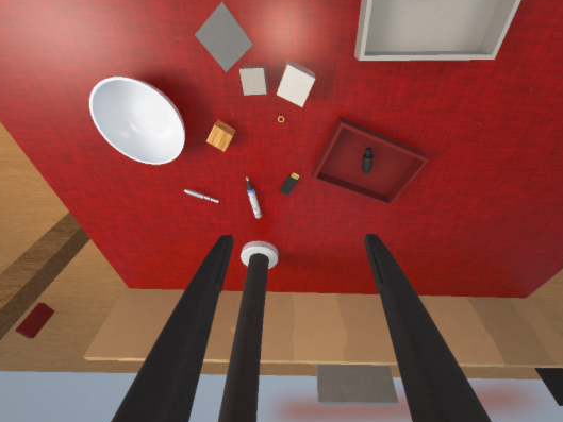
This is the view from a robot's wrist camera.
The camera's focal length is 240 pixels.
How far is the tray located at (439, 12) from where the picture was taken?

28.3 centimetres.

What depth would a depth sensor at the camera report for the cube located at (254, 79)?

32.3 centimetres.

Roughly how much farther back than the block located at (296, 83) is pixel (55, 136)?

11.8 centimetres.

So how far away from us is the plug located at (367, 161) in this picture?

39.9 centimetres.

